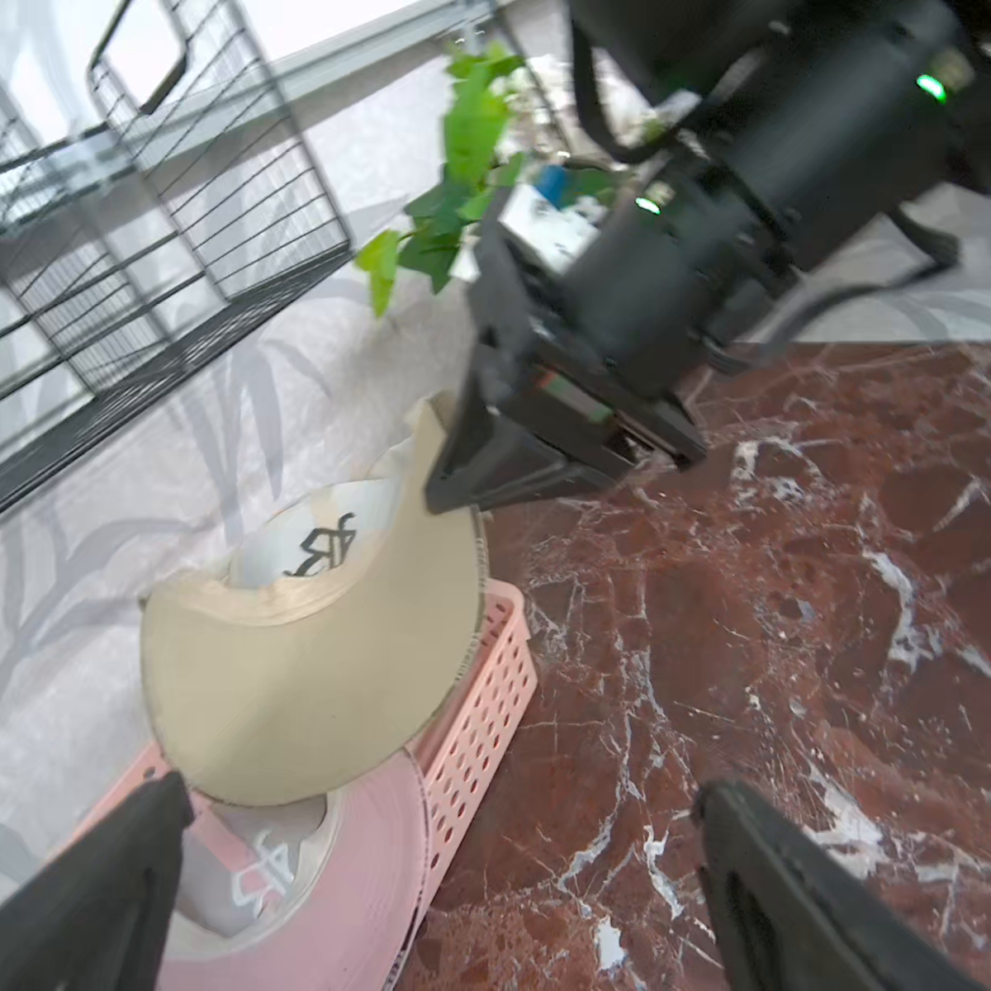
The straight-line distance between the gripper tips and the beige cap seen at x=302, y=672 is 18.5 centimeters.
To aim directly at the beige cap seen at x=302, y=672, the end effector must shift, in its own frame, down.
